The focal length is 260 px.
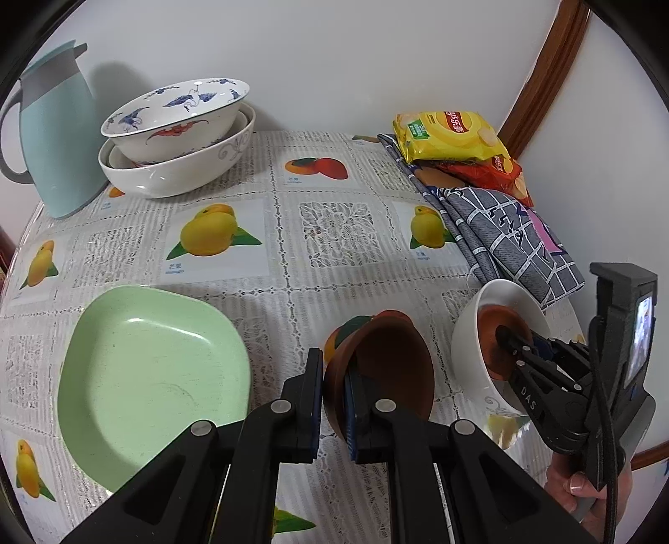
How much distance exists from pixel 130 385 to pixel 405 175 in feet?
1.35

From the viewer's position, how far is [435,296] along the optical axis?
0.793 feet

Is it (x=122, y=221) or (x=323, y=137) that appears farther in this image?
(x=323, y=137)

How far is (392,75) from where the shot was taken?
31.0 centimetres

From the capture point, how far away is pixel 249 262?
213 millimetres

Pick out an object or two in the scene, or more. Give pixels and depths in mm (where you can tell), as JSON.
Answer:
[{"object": "fruit-print tablecloth", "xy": [343, 234], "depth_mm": 254}, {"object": "dark brown bowl", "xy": [384, 368], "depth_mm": 138}, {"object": "green plate", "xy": [150, 376], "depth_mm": 141}, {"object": "pale blue jug", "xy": [54, 142]}]

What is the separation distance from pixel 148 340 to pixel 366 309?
0.578ft

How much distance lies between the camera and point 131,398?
0.13 m

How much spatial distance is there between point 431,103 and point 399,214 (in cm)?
30.1

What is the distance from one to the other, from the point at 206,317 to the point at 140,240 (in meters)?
0.14

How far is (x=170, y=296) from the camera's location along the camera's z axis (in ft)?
0.47

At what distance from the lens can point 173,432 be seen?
0.421 ft

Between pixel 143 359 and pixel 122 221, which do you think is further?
pixel 122 221

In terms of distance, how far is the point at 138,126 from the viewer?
209 millimetres

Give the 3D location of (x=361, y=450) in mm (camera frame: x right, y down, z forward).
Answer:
(9, 46, 65)

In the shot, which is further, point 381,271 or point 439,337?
point 381,271

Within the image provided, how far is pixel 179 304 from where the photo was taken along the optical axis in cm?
14.7

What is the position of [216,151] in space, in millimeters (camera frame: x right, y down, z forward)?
(-105, -129, 195)
